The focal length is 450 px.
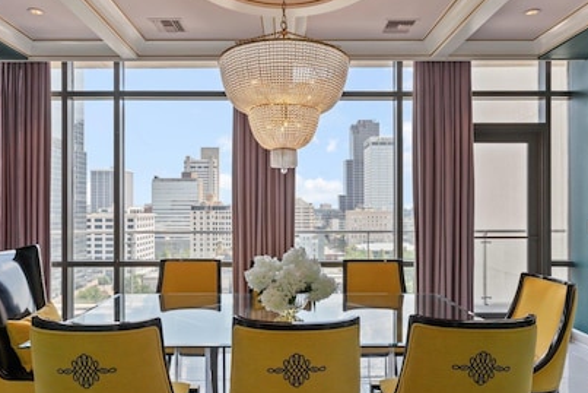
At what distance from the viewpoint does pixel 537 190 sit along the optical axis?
4.86 metres

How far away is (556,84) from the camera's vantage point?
4.82 m

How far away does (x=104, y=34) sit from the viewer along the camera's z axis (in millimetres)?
3657

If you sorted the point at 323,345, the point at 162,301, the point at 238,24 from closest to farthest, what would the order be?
the point at 323,345 < the point at 162,301 < the point at 238,24

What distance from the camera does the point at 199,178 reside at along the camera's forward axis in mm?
4749

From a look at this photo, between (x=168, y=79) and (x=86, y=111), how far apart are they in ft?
3.03

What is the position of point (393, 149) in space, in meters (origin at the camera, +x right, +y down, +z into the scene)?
(1.03, -0.48, 4.78)

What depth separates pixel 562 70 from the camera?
4.82 metres

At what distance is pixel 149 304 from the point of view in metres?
3.02

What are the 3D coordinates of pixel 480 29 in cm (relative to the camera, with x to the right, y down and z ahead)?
(163, -145, 405)

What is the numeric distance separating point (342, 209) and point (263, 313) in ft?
7.18

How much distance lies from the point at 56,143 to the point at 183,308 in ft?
9.16

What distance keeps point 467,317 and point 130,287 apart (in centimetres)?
340

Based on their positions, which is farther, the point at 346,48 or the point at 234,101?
the point at 346,48

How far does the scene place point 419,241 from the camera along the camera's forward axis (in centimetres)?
459

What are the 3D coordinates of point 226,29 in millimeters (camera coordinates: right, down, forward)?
(-569, -1395, 3841)

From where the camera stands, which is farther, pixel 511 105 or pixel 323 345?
pixel 511 105

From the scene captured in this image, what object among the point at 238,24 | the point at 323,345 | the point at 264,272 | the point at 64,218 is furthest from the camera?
the point at 64,218

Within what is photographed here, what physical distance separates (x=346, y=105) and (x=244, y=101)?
2400 millimetres

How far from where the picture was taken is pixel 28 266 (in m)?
2.82

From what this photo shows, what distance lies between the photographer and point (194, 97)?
473 cm

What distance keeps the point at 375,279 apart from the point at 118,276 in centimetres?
274
